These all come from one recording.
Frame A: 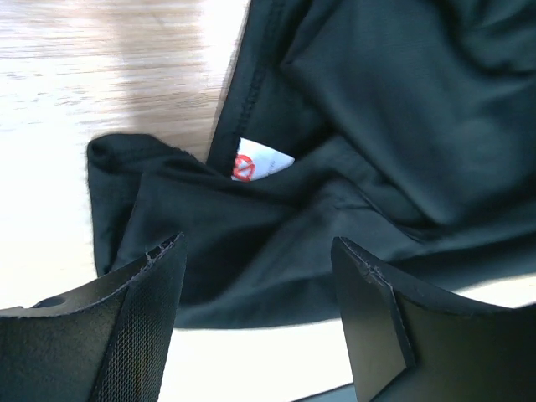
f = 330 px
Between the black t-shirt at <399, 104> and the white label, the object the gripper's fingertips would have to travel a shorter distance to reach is the white label.
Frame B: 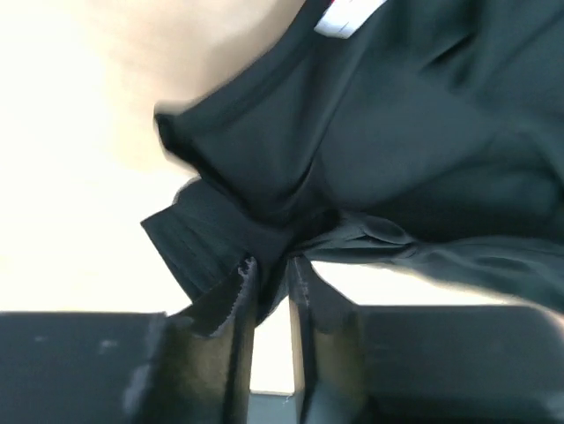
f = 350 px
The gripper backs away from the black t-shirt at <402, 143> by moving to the left.
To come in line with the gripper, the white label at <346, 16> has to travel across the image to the left.
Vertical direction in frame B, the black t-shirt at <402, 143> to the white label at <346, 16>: up.
